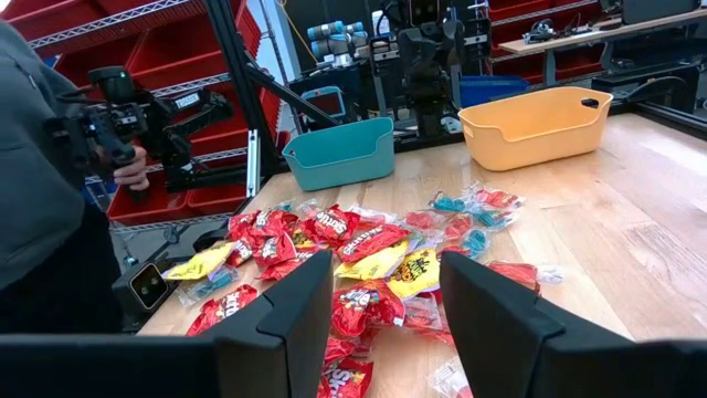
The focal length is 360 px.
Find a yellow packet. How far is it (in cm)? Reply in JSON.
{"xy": [190, 271], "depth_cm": 44.6}
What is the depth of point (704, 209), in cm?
36.6
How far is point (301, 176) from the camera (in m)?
0.637
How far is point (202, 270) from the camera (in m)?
0.440
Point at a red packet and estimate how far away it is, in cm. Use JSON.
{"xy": [224, 304], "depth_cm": 38.0}
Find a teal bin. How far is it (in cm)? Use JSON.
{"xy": [337, 166], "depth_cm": 62.2}
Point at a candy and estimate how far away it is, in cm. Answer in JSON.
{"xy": [367, 305], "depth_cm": 29.1}
